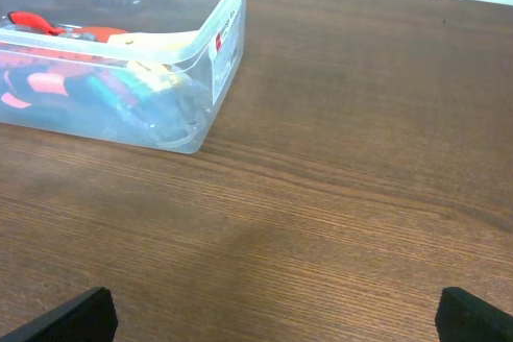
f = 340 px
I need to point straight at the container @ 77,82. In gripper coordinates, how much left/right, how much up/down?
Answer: Left 13.2 centimetres, up 3.7 centimetres.
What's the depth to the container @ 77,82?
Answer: 22.6 centimetres.
